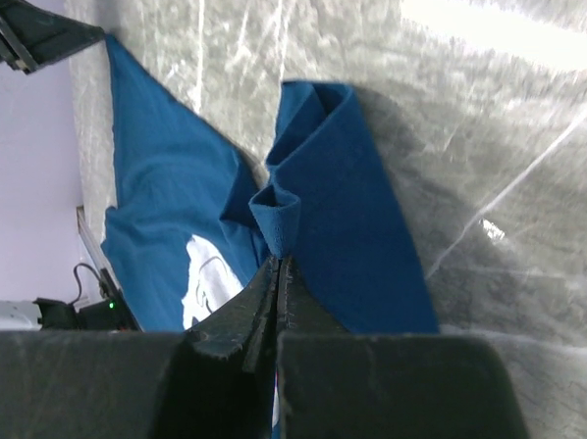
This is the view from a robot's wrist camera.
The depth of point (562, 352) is 5.8 inches.
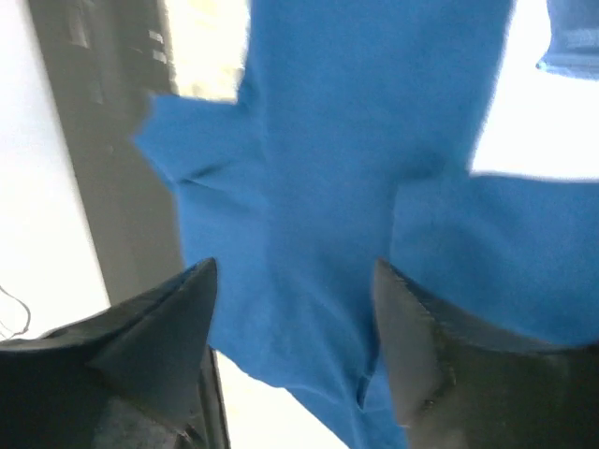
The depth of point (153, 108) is 8.2 inches.
